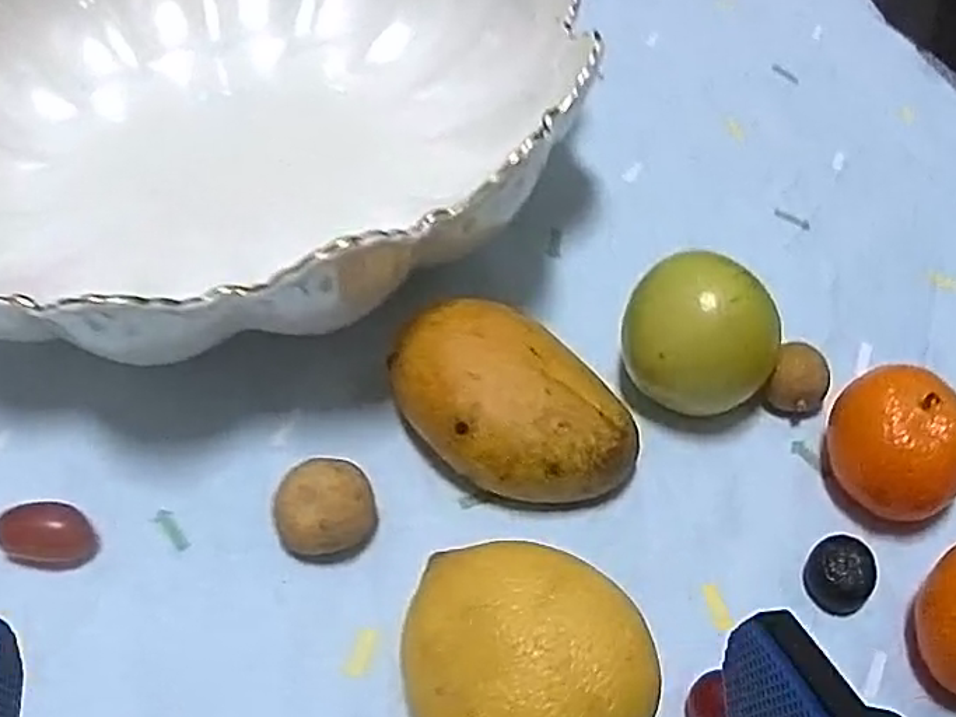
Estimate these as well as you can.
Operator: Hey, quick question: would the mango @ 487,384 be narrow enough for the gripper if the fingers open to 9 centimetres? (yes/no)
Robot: yes
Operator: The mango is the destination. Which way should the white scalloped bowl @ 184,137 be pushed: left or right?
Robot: right
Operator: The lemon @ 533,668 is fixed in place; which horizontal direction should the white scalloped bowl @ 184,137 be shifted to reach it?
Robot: right
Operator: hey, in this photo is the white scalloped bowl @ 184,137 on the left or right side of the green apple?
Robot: left
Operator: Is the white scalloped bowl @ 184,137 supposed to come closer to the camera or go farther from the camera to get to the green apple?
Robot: closer
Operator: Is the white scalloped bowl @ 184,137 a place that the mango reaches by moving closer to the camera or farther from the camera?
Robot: farther
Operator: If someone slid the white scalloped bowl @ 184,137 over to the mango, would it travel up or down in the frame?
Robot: down
